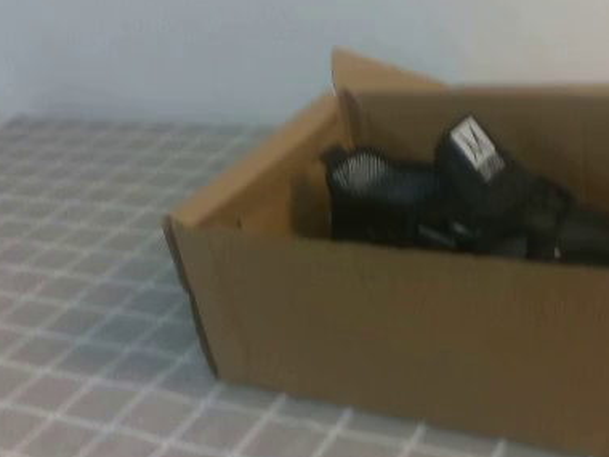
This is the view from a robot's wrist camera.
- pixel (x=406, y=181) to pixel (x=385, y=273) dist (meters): 0.162
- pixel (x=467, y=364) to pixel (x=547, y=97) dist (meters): 0.216
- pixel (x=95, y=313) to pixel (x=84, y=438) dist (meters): 0.159
